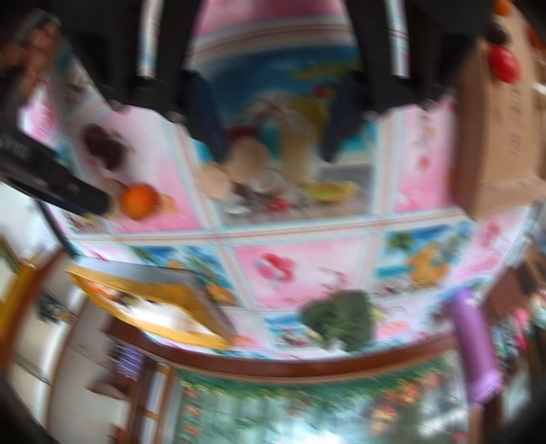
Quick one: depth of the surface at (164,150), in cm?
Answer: 14.1
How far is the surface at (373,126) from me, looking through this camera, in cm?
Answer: 11.9
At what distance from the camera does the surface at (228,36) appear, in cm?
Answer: 9.1
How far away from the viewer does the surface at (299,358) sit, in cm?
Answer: 36.0
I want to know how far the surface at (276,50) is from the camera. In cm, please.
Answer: 9.7
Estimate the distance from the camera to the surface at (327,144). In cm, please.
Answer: 10.3
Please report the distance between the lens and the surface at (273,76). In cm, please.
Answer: 10.7
